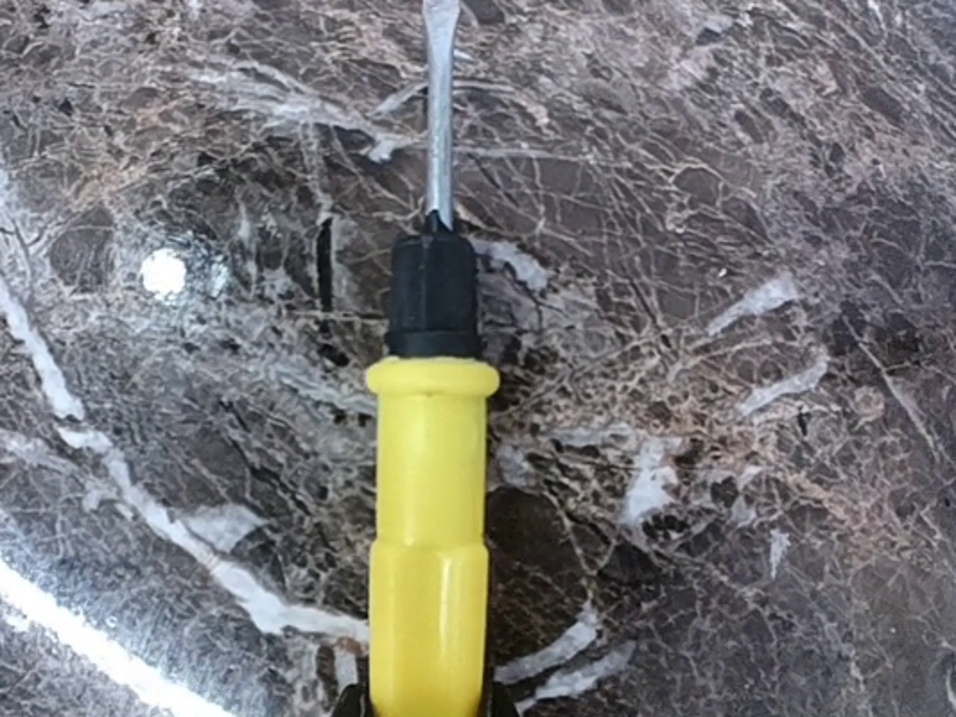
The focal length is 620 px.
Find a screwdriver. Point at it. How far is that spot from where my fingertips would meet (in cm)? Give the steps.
Where the fingertips would meet: at (424, 710), depth ~ 9.4 cm
Screwdriver: at (433, 384), depth ~ 8.2 cm
Forward = object depth - fingertip depth = 8.2 - 9.4 = -1.2 cm
Right of the fingertips ~ 0.1 cm
Down from the fingertips ~ -5.4 cm
Distance = sqrt(forward**2 + right**2 + down**2) = sqrt((-1.2)**2 + 0.1**2 + (-5.4)**2) = 5.5 cm
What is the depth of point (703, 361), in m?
0.10
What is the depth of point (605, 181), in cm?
10.5
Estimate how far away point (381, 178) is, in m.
0.10
